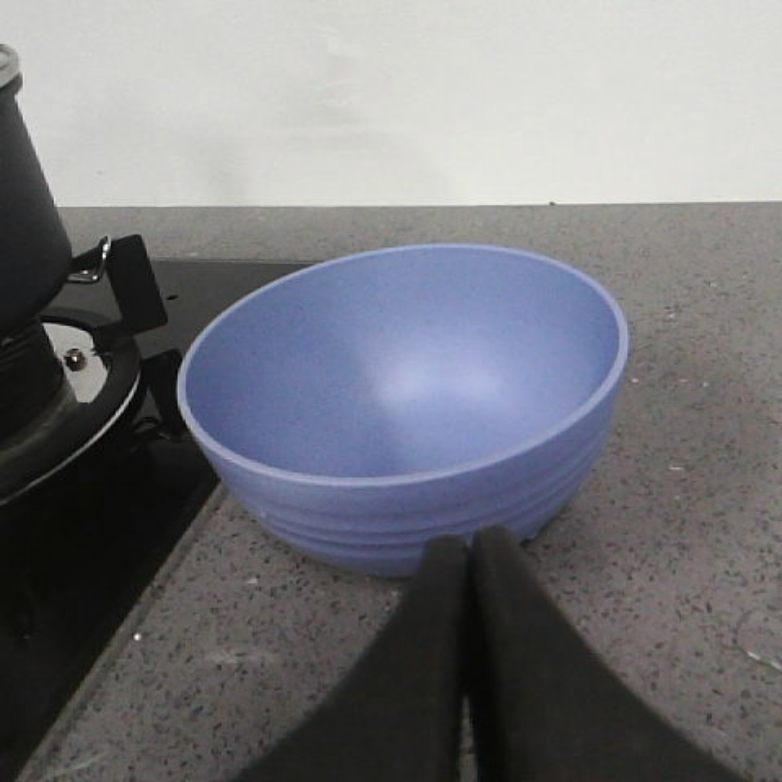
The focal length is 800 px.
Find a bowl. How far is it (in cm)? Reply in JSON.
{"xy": [388, 399], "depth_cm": 33.0}
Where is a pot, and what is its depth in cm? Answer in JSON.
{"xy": [7, 240], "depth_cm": 30.6}
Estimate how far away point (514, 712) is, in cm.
7.1
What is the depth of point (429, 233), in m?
0.522
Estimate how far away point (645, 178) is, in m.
0.531
